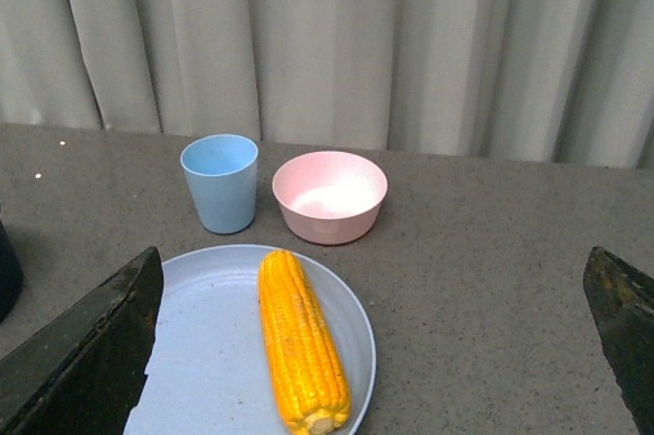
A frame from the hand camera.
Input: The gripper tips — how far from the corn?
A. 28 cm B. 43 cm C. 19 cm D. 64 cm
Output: A
